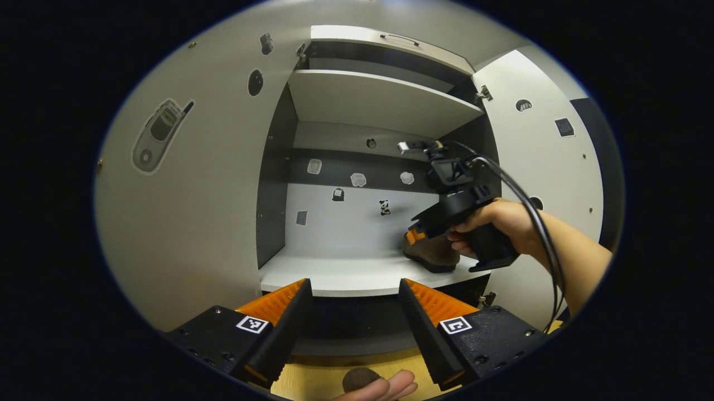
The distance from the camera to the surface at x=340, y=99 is thirty-seven centimetres.
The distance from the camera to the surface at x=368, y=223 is fifty-two centimetres.
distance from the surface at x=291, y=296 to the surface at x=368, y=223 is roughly forty-one centimetres
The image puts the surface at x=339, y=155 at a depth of fifty-one centimetres.
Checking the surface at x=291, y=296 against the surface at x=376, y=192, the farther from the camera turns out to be the surface at x=376, y=192.
